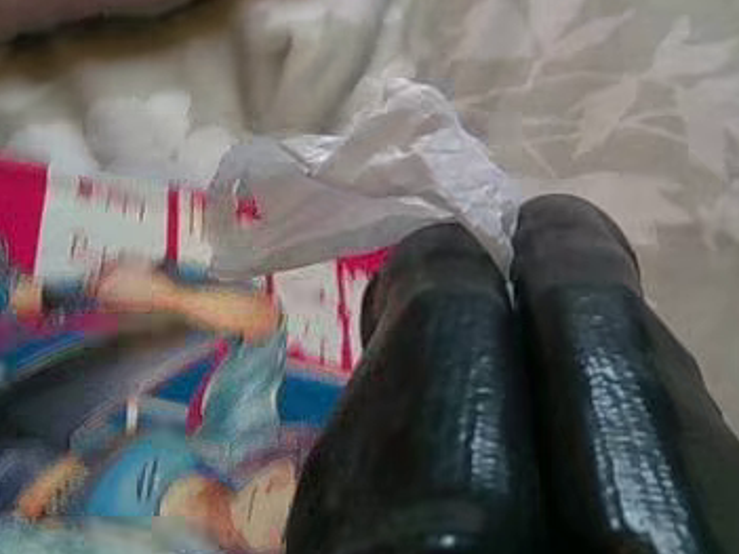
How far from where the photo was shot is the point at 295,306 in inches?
10.63

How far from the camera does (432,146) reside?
106 mm

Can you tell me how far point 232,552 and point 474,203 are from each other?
6.54 inches

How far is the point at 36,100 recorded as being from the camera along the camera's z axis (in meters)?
0.327

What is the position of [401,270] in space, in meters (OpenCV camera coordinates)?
(0.003, -0.001, 0.087)

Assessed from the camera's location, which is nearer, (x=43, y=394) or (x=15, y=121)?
(x=43, y=394)

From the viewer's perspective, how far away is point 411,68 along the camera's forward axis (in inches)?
12.70

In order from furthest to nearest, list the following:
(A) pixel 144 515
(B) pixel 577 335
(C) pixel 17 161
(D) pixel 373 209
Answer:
(C) pixel 17 161 > (A) pixel 144 515 > (D) pixel 373 209 > (B) pixel 577 335

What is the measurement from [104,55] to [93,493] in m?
0.169

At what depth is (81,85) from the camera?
0.329 m

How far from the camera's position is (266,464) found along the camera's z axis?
247mm

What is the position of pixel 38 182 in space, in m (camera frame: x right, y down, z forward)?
(-0.111, -0.033, 0.303)

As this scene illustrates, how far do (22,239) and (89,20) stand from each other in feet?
0.330

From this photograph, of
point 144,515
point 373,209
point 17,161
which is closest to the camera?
point 373,209

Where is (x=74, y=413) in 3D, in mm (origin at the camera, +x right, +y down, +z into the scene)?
(-84, 39, 262)

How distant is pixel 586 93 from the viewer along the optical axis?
31.2 centimetres

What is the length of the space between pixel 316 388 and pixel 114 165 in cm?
11.6

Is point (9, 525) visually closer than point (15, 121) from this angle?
Yes

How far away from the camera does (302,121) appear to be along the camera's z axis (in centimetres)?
31.3

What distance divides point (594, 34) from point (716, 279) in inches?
4.41

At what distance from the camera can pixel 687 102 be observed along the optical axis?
1.008 ft

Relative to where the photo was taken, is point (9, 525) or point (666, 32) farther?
point (666, 32)

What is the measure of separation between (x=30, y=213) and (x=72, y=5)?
88mm
